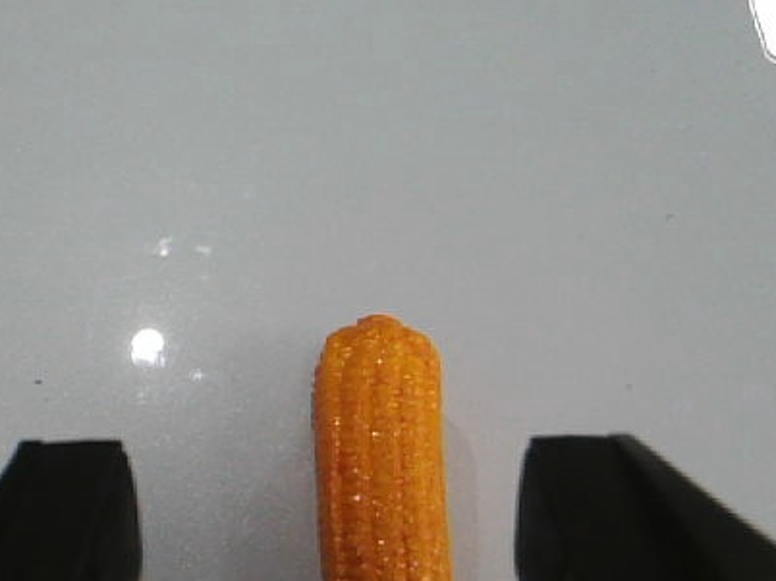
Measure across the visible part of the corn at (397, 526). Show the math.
True size ≈ 4.1 cm
Endpoints: (319, 531), (446, 523)
Apparent size = √((446 - 319)² + (531 - 523)²) = 127 px
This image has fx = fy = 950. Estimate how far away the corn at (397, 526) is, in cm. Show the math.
Distance from the camera = focal length · true size / apparent size = 950 · 4.1 / 127 = 30.7 cm
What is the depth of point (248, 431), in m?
0.366
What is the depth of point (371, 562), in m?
0.295
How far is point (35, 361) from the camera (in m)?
0.390
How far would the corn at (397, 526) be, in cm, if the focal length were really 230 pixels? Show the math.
Distance from the camera = focal length · true size / apparent size = 230 · 4.1 / 127 = 7.4 cm
